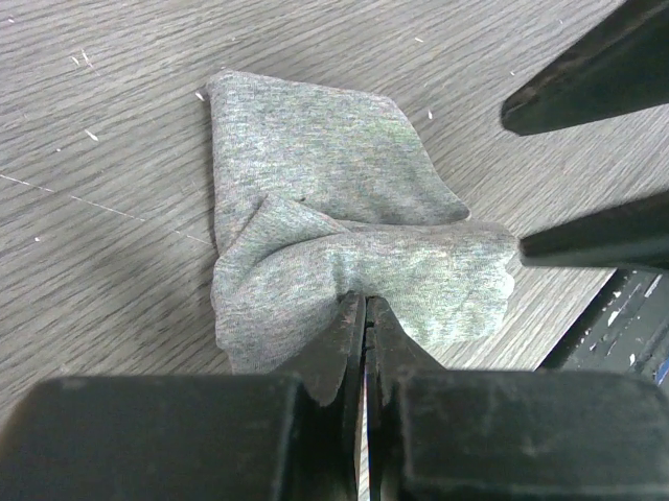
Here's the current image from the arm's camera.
The camera sees the spot at (56, 30) at a depth of five inches.
The camera sees the spot at (78, 253) at a depth of five inches.
The camera sees the spot at (454, 31) at a depth of eight inches.
The camera sees the spot at (222, 147) at a depth of six inches.
The camera sees the spot at (525, 130) at a depth of five inches.
The camera sees the spot at (394, 110) at a depth of seven inches.
In this image, the depth of the spot at (489, 33) is roughly eight inches.
From the spot at (454, 31) to the spot at (222, 147) it is five inches.
